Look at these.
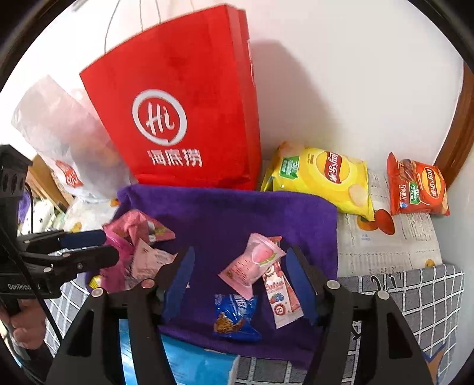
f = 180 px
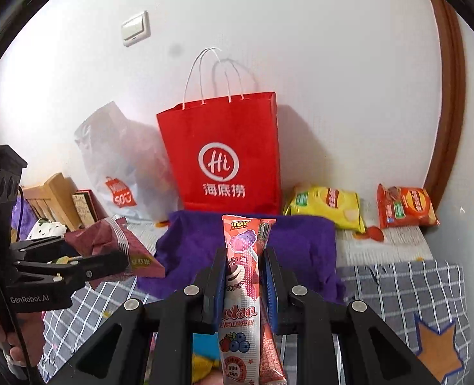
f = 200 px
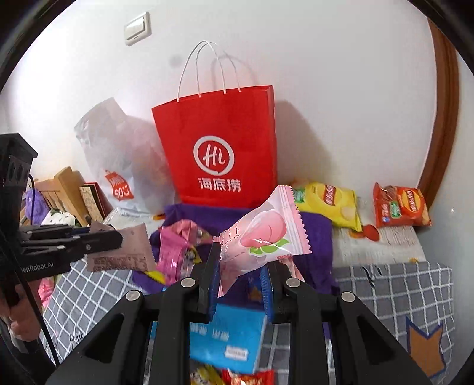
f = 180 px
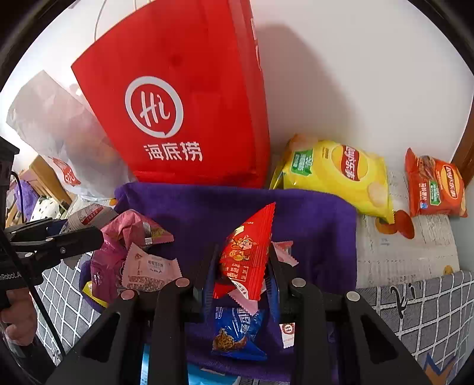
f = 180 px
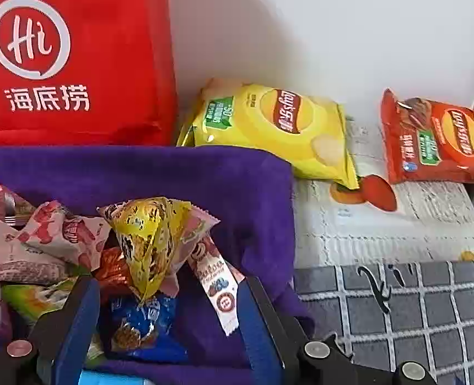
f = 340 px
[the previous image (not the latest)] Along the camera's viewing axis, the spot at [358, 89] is 19 centimetres out.
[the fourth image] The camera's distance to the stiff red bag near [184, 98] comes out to 15 centimetres.
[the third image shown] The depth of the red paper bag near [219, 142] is 32 centimetres.
